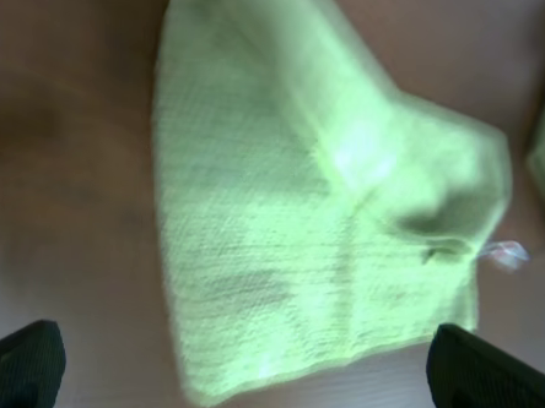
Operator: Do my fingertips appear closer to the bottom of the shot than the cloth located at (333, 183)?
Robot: yes
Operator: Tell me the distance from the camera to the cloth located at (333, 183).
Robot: ~23.9 cm
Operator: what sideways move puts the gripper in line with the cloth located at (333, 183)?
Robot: right by 5.5 cm
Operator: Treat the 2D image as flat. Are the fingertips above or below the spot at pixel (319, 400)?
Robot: above
